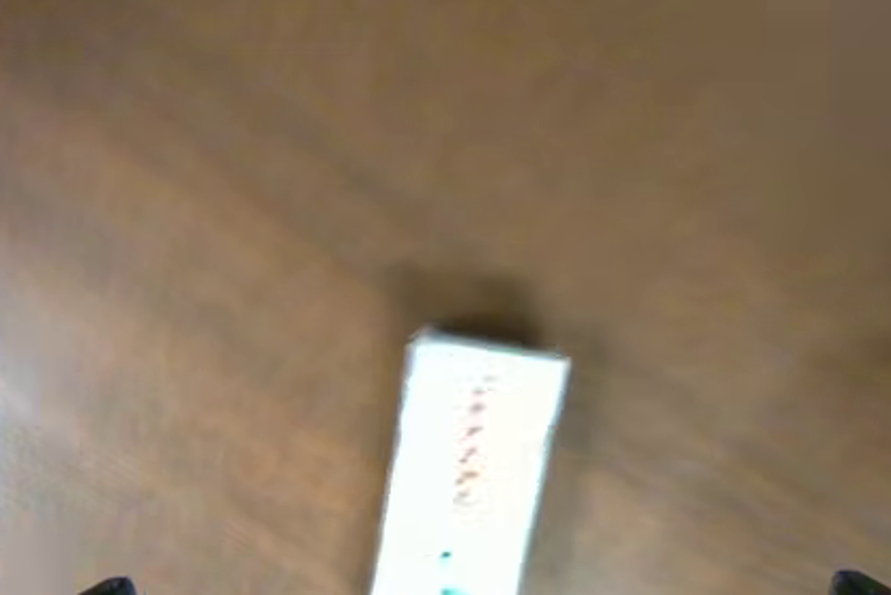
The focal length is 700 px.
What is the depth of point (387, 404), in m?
0.26
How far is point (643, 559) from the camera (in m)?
0.28
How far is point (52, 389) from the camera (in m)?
0.25
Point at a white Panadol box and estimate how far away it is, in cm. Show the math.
Pixel: (484, 387)
Endpoints: (387, 500), (531, 526)
Apparent size = sqrt((531 - 387)^2 + (526 - 500)^2) = 146 px
True size: about 5.0 cm
Distance from the camera = focal length * true size / apparent size = 700 * 5.0 / 146 = 24.0 cm
